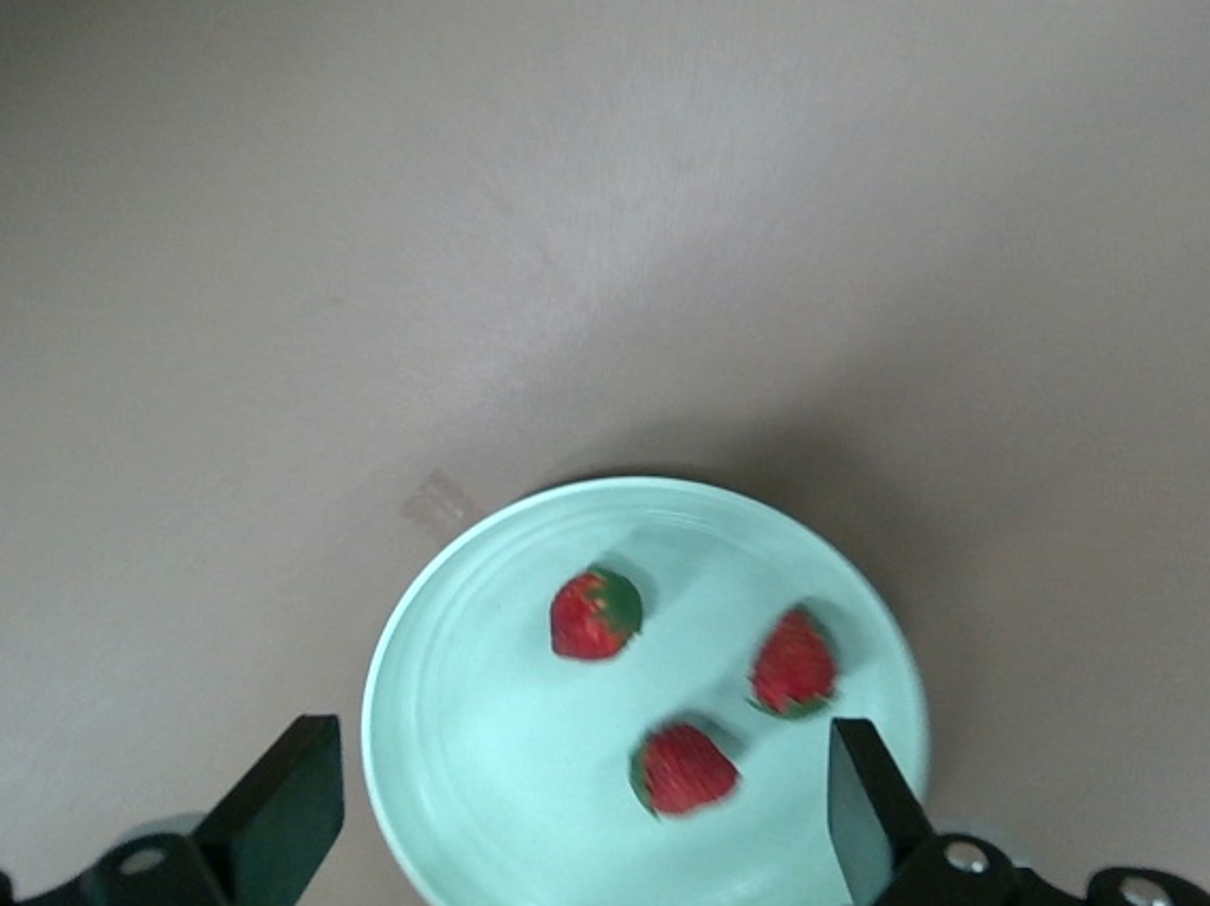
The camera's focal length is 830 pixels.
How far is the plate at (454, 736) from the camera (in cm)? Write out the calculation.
True size ≈ 19.3 cm
Opposite edges: (364, 700), (921, 700)
Apparent size = 921 − 364 = 557 px
Distance from the camera = focal length × true size / apparent size = 830 × 19.3 / 557 = 28.8 cm
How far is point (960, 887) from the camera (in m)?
0.098
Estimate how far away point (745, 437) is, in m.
0.293
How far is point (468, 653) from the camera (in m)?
0.305
